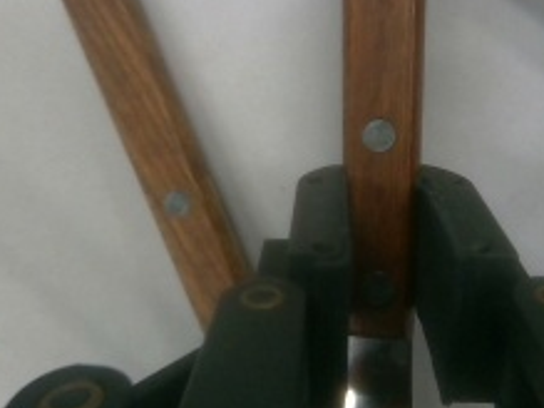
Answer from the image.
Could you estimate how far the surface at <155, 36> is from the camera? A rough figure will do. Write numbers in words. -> thirteen centimetres
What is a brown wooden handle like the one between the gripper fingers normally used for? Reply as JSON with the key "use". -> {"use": "holding a tool or utensil by hand"}
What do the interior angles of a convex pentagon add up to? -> The interior angles of a convex pentagon add up to 540 degrees.
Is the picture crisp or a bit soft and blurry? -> A bit soft and blurry
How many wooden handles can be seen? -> Two
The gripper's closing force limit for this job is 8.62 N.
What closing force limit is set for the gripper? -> 8.62 N
